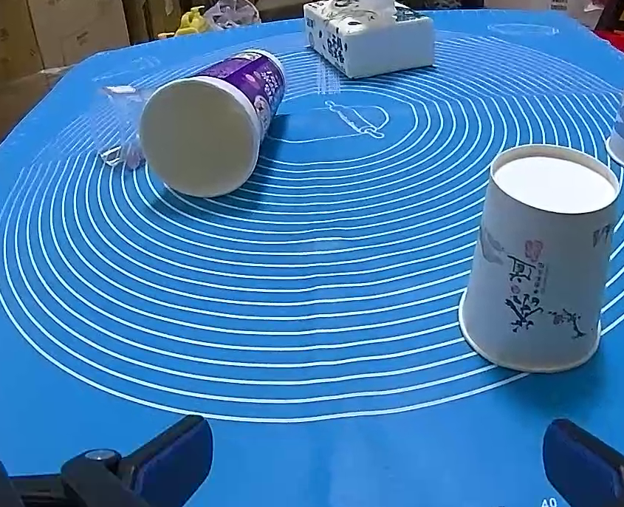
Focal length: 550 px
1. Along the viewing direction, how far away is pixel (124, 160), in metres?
0.406 metres
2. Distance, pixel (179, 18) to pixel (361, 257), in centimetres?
179.0 centimetres
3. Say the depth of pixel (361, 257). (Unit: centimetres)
29.4 centimetres
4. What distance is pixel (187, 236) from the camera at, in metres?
0.329 metres
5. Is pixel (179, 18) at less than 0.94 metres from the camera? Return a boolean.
False
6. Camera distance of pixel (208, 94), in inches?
12.7 inches
